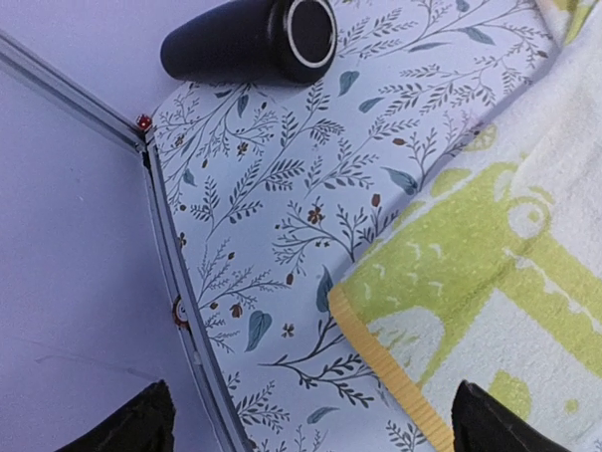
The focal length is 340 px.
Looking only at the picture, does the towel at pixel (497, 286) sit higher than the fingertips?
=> yes
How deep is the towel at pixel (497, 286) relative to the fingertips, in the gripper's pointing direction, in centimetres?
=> 9.1
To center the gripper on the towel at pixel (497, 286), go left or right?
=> right
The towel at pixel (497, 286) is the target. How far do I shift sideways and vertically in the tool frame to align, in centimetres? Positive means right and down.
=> [11.2, 2.1]
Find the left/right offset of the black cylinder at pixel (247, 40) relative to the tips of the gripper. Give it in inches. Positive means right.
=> -2.2
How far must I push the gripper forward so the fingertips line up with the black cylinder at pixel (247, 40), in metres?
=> 0.233
